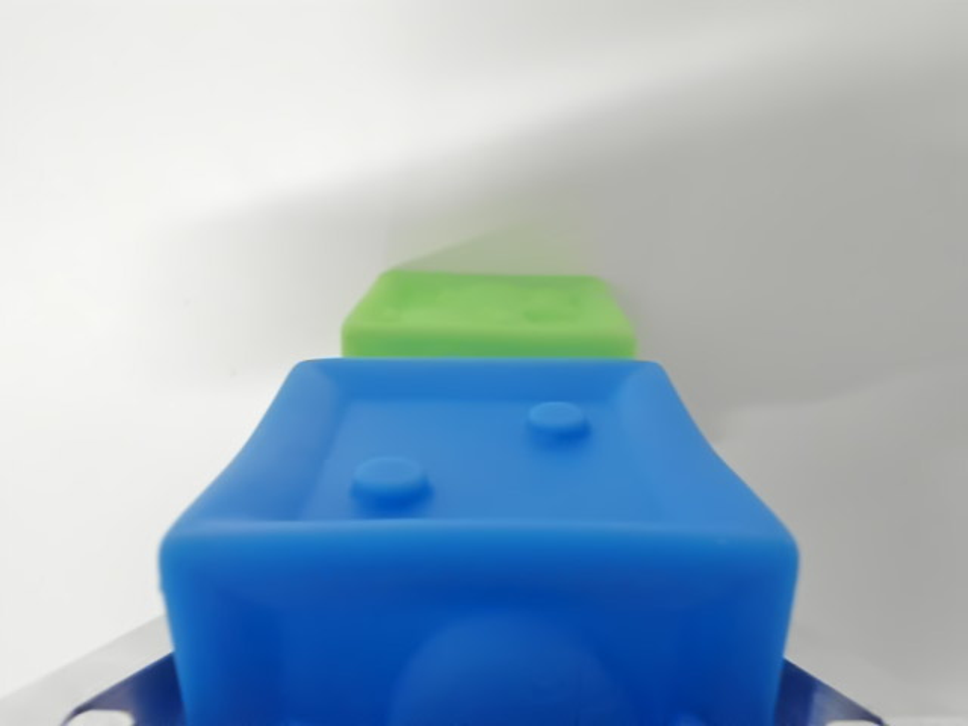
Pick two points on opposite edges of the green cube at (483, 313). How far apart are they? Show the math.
Physical size ≈ 5.3 cm
Edges: (351, 313), (623, 315)
Apparent size = √((623 − 351)² + (315 − 313)²) = 272 px
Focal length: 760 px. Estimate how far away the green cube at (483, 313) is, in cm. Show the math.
Distance from the camera = focal length × physical size ÷ apparent size = 760 × 5.3 ÷ 272 = 14.8 cm
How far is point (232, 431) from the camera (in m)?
0.194
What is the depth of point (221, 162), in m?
0.175
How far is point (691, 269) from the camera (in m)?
0.181
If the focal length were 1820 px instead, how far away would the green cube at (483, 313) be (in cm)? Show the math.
Distance from the camera = focal length × physical size ÷ apparent size = 1820 × 5.3 ÷ 272 = 35.5 cm
